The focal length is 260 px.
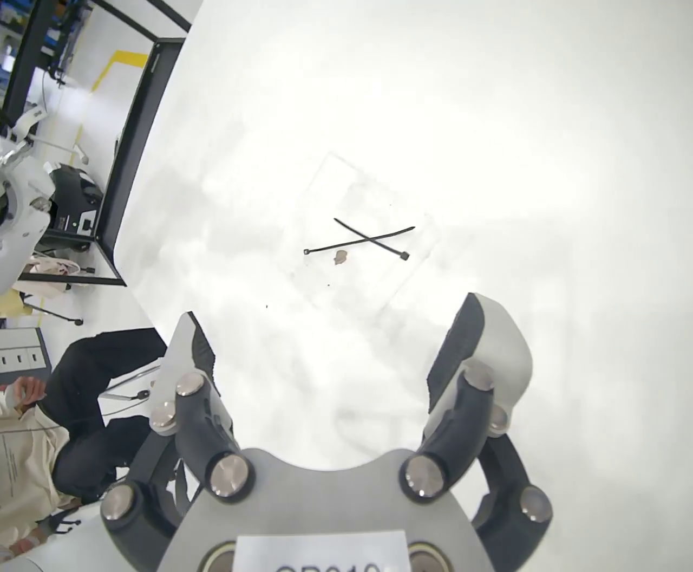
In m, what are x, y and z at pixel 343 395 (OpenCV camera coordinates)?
(0.008, 0.085, 0.228)

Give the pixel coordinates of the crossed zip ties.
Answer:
(366, 239)

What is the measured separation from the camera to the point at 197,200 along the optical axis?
1.087 ft

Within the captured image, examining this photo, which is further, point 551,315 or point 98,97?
point 98,97

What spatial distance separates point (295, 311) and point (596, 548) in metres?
0.27

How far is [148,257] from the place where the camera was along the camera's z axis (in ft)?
1.28

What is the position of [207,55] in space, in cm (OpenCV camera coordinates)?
(-17.5, -34.0, 33.0)

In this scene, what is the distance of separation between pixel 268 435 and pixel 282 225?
0.21m

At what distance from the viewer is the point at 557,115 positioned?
0.15 meters

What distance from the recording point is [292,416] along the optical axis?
25.4cm

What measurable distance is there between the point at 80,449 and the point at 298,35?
1140 mm

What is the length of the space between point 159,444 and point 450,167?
222 mm

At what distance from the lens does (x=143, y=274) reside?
0.40m

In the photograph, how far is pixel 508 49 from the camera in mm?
161

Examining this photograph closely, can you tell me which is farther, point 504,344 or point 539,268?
point 539,268

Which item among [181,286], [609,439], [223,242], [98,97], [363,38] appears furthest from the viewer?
[98,97]

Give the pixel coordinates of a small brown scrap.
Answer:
[341, 256]

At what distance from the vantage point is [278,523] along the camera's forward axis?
5.2cm

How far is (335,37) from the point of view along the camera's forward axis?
23.2 cm
